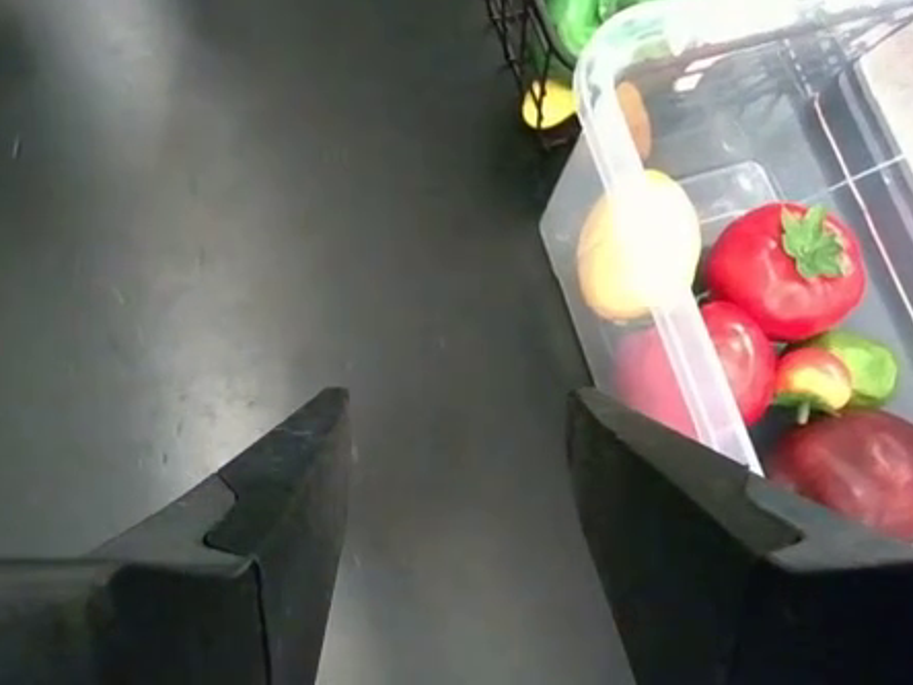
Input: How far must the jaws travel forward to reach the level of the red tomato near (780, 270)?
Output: 8 in
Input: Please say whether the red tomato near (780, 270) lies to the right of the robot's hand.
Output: Yes
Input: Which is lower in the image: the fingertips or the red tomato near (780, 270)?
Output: The fingertips
